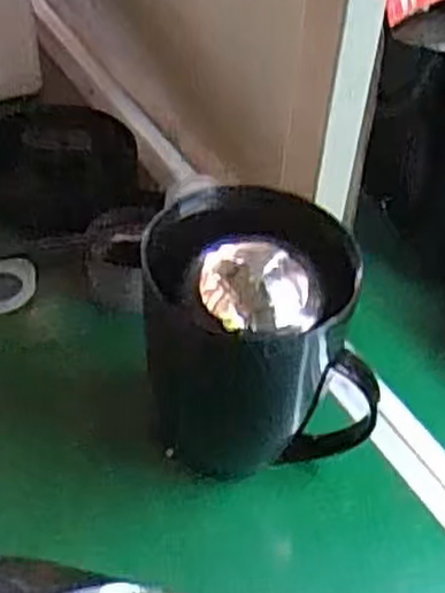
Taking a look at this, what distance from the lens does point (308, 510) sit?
1.987ft

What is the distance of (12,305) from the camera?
721 millimetres

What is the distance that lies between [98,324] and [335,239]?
10.87 inches

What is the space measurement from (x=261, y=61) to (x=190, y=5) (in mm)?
95

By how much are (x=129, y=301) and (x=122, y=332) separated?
1.14 inches

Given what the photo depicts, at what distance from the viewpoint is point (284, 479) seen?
0.61m

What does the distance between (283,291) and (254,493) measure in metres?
0.17

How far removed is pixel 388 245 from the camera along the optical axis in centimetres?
79.6

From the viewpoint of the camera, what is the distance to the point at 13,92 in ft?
3.06

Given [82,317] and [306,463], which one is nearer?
[306,463]

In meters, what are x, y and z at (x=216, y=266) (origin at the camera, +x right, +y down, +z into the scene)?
(-0.003, -0.019, 0.519)

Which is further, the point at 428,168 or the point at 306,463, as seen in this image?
the point at 428,168

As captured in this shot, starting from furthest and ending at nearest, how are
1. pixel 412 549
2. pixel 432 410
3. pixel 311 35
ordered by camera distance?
pixel 311 35, pixel 432 410, pixel 412 549

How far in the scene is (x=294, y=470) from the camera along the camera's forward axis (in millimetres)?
608

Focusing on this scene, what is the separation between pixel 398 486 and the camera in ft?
1.96

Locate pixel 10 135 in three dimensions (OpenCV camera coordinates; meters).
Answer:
(-0.206, -0.157, 0.840)

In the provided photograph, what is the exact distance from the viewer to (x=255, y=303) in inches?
20.12

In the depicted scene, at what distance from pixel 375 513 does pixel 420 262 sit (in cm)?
26.6

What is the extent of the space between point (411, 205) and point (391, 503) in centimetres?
30.2

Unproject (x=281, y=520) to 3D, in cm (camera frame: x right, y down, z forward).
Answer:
(4.3, 16.4, 60.9)

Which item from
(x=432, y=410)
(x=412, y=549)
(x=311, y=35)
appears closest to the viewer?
(x=412, y=549)

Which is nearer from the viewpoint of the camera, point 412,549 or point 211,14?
point 412,549

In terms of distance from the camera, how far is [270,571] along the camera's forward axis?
23.86 inches
